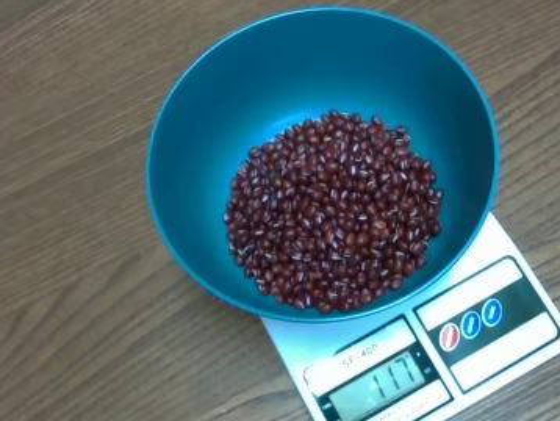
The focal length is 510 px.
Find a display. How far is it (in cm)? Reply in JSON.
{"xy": [394, 379], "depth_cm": 28.8}
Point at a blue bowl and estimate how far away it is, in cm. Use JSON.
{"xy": [321, 58], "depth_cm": 28.8}
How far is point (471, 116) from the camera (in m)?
0.251
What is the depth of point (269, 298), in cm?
27.9
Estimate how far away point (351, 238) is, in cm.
27.5
